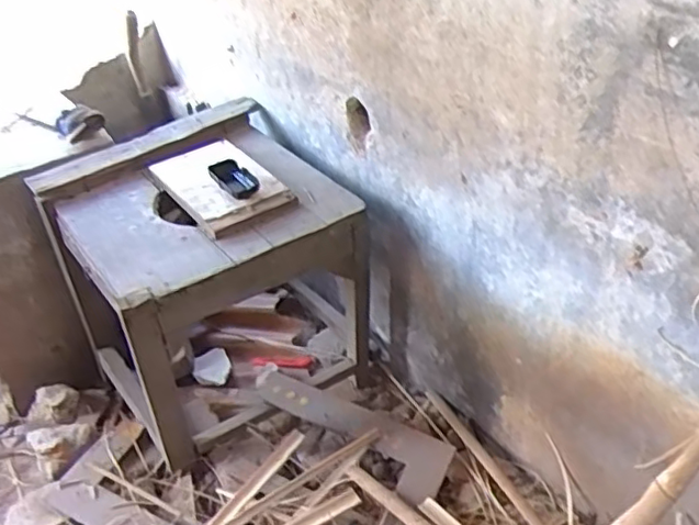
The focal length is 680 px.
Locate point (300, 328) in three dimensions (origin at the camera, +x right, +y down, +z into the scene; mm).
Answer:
(-106, 142, 1461)

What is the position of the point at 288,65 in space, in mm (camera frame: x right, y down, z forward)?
(-109, -350, 1212)

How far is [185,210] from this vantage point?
1135 mm

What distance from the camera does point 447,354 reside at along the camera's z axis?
1211mm

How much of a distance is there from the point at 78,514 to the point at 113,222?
1.585 ft

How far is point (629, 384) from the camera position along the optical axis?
88.8 centimetres

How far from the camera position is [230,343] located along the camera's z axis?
4.876 ft

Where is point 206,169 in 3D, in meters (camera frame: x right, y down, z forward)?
(-0.239, -0.156, 1.144)

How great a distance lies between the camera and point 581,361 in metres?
0.936

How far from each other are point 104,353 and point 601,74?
103.7cm

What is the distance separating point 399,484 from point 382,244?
0.415 meters

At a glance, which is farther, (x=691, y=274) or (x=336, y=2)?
(x=336, y=2)

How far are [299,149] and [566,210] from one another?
1.932 feet

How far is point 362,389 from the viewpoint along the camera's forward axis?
1.375 metres

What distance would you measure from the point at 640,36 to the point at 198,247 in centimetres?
67.2

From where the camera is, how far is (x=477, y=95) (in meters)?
0.865

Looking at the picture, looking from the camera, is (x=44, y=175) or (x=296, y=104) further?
(x=296, y=104)

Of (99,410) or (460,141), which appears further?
(99,410)

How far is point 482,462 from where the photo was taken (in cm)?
117.3

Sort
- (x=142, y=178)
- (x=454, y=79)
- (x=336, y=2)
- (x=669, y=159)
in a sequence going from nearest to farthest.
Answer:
(x=669, y=159)
(x=454, y=79)
(x=336, y=2)
(x=142, y=178)

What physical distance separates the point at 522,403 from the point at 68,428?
2.658ft

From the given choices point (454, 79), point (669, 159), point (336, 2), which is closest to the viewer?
point (669, 159)

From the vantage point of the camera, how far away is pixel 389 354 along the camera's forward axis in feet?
4.480
